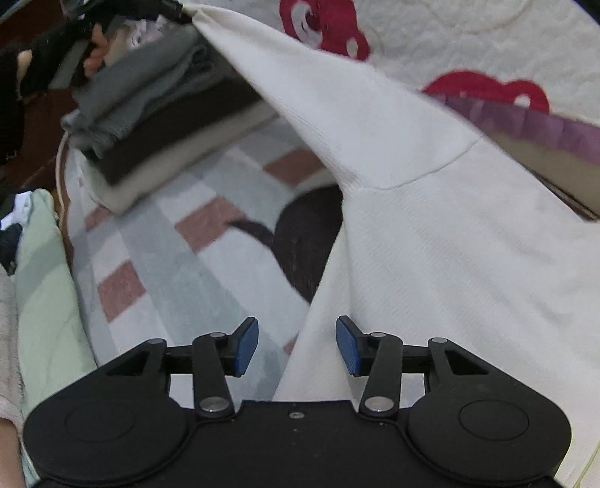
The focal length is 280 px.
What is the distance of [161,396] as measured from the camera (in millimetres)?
53

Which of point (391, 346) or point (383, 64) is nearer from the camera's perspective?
point (391, 346)

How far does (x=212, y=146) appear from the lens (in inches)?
16.04

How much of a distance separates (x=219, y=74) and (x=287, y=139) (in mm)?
149

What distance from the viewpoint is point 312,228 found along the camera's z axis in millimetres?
266

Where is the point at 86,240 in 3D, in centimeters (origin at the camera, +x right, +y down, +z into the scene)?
(-31.4, -2.6, 33.5)

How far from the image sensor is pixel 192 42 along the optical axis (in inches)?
11.16

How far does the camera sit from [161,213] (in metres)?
0.338

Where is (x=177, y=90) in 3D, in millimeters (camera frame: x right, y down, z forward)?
(-162, -231, 313)

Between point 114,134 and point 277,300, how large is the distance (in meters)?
0.310

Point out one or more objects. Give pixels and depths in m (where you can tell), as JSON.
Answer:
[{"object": "white garment", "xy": [413, 225]}, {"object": "checked sheet", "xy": [180, 255], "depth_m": 0.280}]

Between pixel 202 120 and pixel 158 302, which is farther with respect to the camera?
pixel 202 120

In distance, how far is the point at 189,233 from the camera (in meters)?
0.301

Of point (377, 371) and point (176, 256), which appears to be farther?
point (176, 256)

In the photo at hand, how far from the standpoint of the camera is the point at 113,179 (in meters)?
0.327

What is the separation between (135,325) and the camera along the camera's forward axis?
230 millimetres

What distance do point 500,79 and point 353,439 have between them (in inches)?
15.96

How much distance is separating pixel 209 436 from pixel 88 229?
44.0 cm
